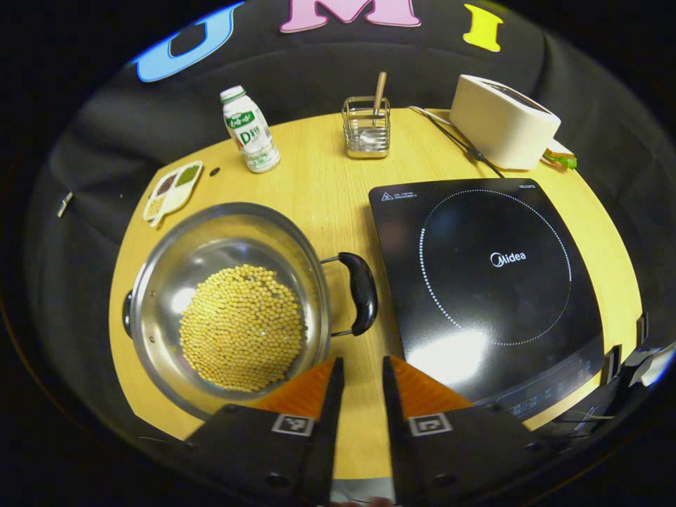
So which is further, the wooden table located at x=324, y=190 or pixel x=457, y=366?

I'd go with the wooden table located at x=324, y=190.

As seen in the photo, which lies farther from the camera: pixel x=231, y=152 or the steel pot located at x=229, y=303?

The farther one is pixel x=231, y=152.

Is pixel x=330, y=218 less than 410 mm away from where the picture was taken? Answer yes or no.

yes

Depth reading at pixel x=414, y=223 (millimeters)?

Depth: 224 mm.

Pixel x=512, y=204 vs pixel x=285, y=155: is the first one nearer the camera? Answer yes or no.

yes

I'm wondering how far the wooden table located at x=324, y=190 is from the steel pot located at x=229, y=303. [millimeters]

233 mm

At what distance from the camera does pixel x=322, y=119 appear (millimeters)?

Around 477 mm.

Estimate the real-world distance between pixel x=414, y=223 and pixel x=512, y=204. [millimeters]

~144 mm

